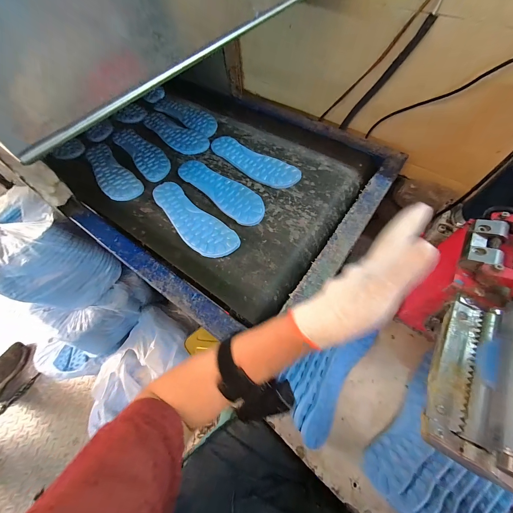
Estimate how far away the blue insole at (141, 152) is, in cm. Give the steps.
Opposite edges: (118, 129), (162, 180)
True size ≈ 17.8 cm
Size in pixels = √((162 - 118)² + (180 - 129)²) = 67 px
Focal length ≈ 240 px
Depth = focal length · true size / size in pixels = 240 · 17.8 / 67 = 63.8 cm
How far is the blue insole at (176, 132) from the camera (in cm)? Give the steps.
Opposite edges: (144, 118), (205, 151)
True size ≈ 19.4 cm
Size in pixels = √((205 - 144)² + (151 - 118)²) = 69 px
Depth = focal length · true size / size in pixels = 240 · 19.4 / 69 = 67.5 cm
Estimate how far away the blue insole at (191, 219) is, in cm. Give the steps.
Opposite edges: (153, 188), (231, 253)
True size ≈ 21.9 cm
Size in pixels = √((231 - 153)² + (253 - 188)²) = 102 px
Depth = focal length · true size / size in pixels = 240 · 21.9 / 102 = 51.5 cm
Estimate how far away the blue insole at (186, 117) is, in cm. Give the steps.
Opposite edges: (156, 103), (216, 132)
True size ≈ 19.5 cm
Size in pixels = √((216 - 156)² + (132 - 103)²) = 67 px
Depth = focal length · true size / size in pixels = 240 · 19.5 / 67 = 69.9 cm
